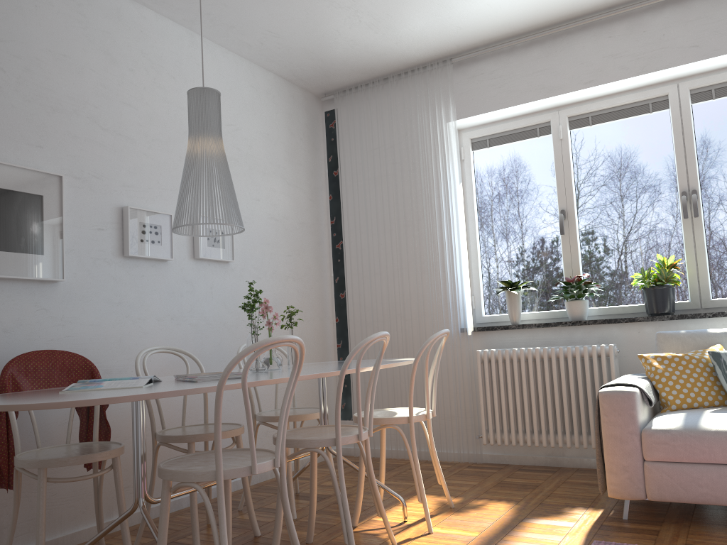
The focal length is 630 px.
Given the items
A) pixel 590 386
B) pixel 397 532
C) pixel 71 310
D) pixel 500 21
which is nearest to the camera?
pixel 397 532

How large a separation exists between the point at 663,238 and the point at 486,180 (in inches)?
51.0

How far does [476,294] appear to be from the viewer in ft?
15.3

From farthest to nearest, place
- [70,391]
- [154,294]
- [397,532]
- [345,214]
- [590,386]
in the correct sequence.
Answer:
1. [345,214]
2. [590,386]
3. [154,294]
4. [397,532]
5. [70,391]

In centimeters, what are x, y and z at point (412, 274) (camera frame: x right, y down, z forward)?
(36, -7, 463)

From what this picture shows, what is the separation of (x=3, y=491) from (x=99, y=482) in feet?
1.40

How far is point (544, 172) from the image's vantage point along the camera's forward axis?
14.8 ft

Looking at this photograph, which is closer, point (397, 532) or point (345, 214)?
point (397, 532)

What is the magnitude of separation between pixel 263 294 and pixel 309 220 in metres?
0.84

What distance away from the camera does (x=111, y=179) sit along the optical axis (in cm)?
338

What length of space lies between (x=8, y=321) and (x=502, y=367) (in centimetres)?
283

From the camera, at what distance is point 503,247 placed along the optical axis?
15.2ft

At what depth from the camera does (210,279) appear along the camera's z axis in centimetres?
394

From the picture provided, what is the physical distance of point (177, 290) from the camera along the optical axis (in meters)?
3.70

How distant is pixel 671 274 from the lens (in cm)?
382

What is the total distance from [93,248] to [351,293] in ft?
7.00

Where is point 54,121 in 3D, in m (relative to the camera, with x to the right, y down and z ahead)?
(-1.53, -0.80, 3.12)

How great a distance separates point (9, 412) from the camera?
254 centimetres

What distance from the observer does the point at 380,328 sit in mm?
4748

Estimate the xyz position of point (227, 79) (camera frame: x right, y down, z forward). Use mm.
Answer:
(-918, -1376, 4251)

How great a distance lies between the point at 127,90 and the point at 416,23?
6.08ft

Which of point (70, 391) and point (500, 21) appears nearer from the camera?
point (70, 391)

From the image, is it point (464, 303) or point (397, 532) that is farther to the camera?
point (464, 303)
